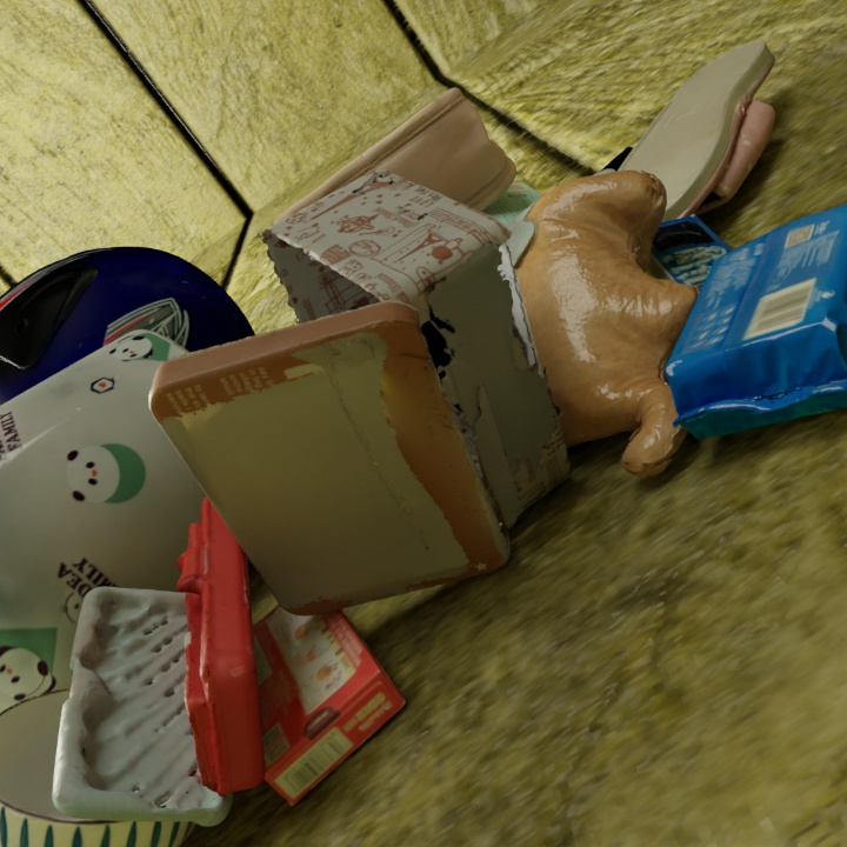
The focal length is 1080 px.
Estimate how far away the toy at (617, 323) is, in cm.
63.4
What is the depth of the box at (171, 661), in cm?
55.9
